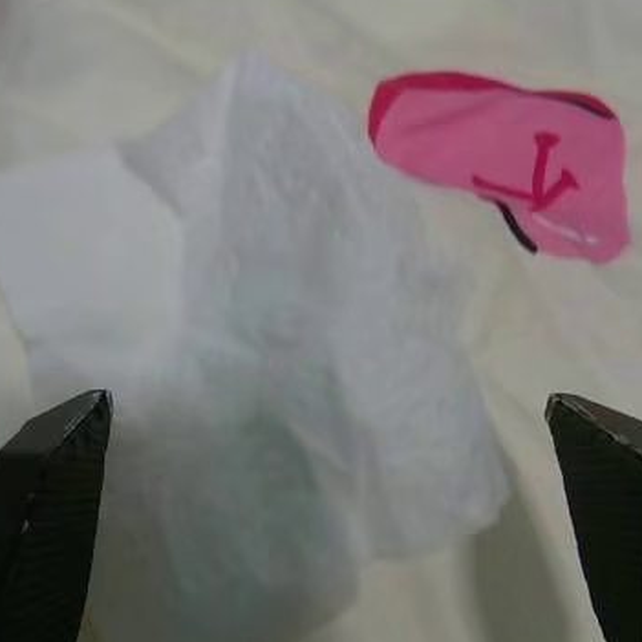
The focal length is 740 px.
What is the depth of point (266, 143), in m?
0.138
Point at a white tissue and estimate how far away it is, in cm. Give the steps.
Pixel: (229, 269)
Opposite edges: (134, 142), (345, 604)
Apparent size = √((345 − 134)² + (604 − 142)²) = 508 px
True size ≈ 9.3 cm
Distance = focal length × true size / apparent size = 740 × 9.3 / 508 = 13.5 cm
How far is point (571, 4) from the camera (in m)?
0.226
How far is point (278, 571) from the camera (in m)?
0.111
